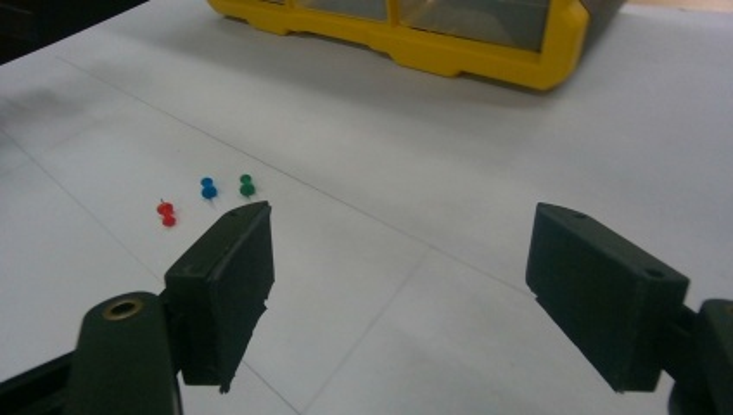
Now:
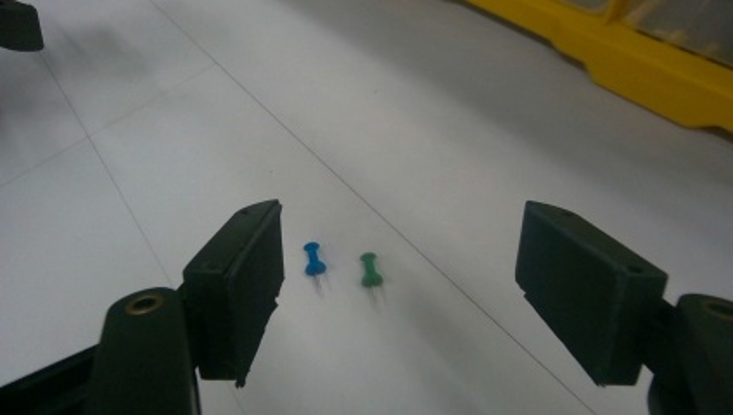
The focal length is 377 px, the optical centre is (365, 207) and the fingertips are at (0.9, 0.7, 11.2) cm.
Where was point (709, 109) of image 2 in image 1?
[455, 61]
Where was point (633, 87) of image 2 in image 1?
[419, 61]
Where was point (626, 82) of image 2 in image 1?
[414, 58]
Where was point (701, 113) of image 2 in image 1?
[454, 65]
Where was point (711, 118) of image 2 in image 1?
[459, 66]
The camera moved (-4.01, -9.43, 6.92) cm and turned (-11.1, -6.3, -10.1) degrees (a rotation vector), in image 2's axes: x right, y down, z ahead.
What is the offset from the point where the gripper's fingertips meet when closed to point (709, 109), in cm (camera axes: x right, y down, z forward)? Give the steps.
Same point in image 1: (455, 61)
Lens distortion: small
With the camera's turn undone = (455, 61) rotated by (11.1, 6.3, 10.1) degrees = (547, -13)
Shift in x = 547 - 709 = -162 px
Pixels from centre = 547 - 365 = 182 px
Depth = (focal length × move right - pixels from centre × move ahead) / shift = (377 × (-4.01) - 182 × 6.92) / (-162) = (-1511.77 - 1259.44) / (-162) = -2771.21 / (-162) = 17.1 cm
Right of the camera = (x - centre x) × depth / focal length = (709 - 365) × 17.1 / 377 = 15.6 cm
Down from the camera = (y - centre y) × depth / focal length = (109 - 207) × 17.1 / 377 = -4.4 cm
From the fingertips = (right, down, depth) - fingertips = (15.6, -4.4, 17.1) - (0.9, 0.7, 11.2) = (14.7, -5.1, 5.9) cm
Would the fingertips close on that exact spot? no
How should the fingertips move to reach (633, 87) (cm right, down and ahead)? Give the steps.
Same point in image 1: (419, 61)
Lens distortion: small
With the camera's turn undone = (419, 61) rotated by (11.1, 6.3, 10.1) degrees = (505, -19)
Shift in x = 505 - 633 = -128 px
Pixels from centre = 505 - 365 = 140 px
Depth = (focal length × move right - pixels from centre × move ahead) / shift = (377 × (-4.01) - 140 × 6.92) / (-128) = (-1511.77 - 968.8) / (-128) = -2480.57 / (-128) = 19.4 cm
Right of the camera = (x - centre x) × depth / focal length = (633 - 365) × 19.4 / 377 = 13.8 cm
Down from the camera = (y - centre y) × depth / focal length = (87 - 207) × 19.4 / 377 = -6.2 cm
From the fingertips = (right, down, depth) - fingertips = (13.8, -6.2, 19.4) - (0.9, 0.7, 11.2) = (12.9, -6.9, 8.2) cm
Would the fingertips close on that exact spot? no
